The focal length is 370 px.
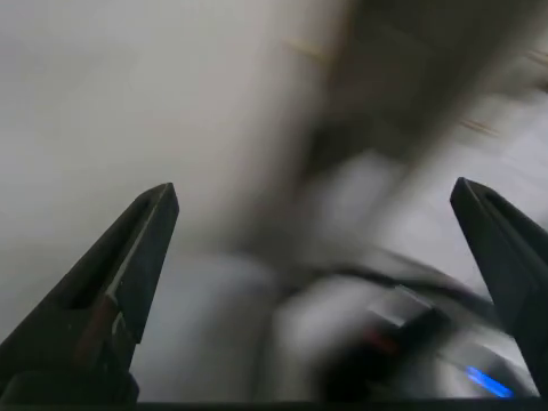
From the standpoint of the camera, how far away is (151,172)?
1.844 ft

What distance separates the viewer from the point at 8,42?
12.62 inches

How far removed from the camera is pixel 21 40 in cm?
32.3

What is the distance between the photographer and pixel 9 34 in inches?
12.44

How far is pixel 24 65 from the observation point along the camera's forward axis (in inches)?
13.39

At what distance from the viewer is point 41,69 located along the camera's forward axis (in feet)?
1.150

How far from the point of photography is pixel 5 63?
1.088 feet

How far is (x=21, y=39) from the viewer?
323mm

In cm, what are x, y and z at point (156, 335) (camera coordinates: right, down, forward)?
(-22.6, 25.2, 72.8)

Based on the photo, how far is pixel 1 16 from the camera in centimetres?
30.3
